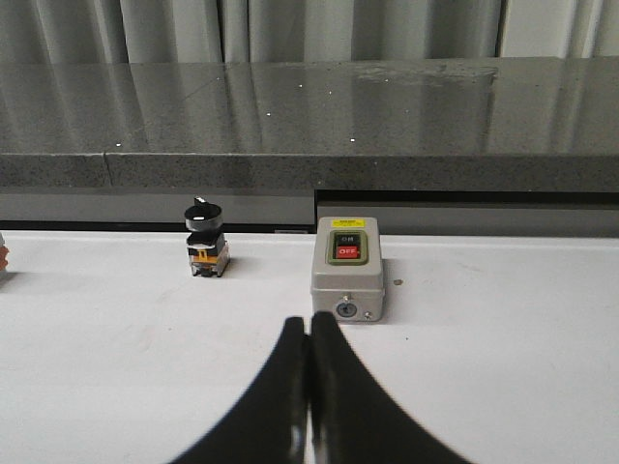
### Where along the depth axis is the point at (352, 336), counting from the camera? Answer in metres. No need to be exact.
0.38

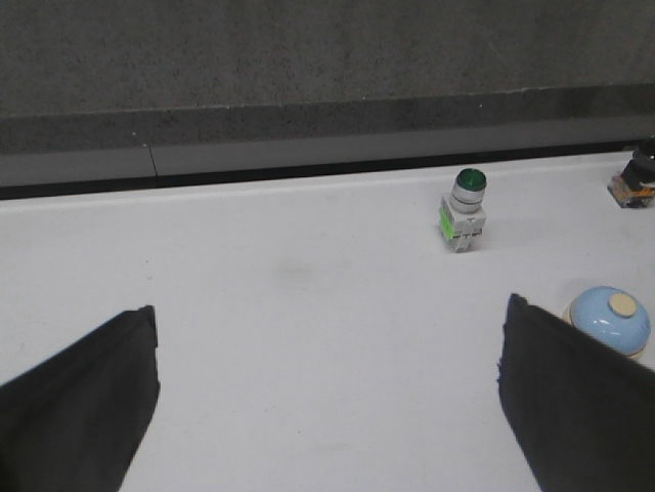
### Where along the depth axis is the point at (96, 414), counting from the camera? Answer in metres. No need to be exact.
0.08

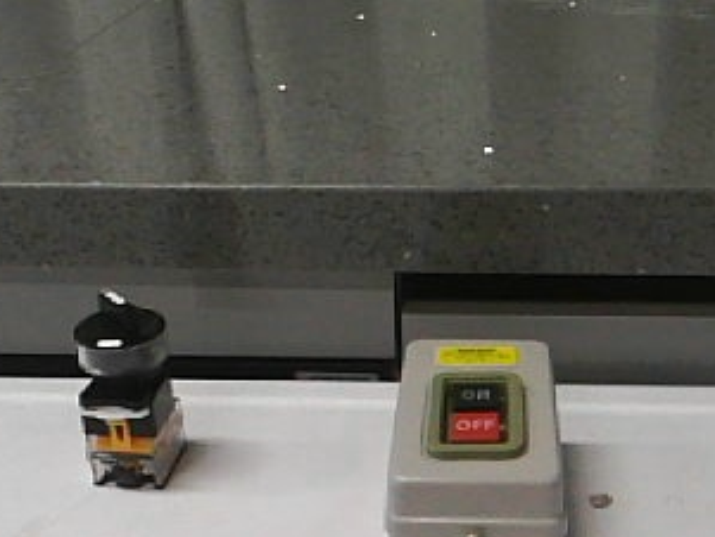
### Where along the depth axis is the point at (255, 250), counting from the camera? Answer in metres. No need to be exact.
0.50

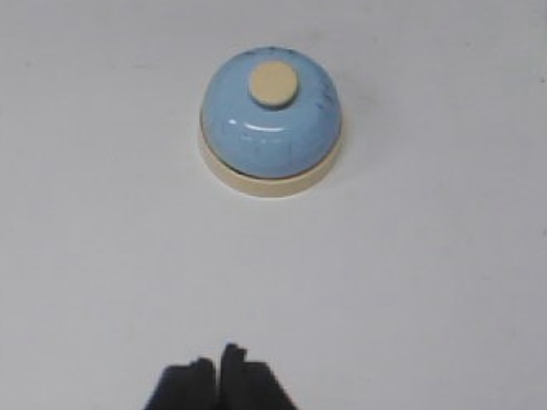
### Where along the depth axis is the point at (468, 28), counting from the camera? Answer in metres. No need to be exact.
0.40

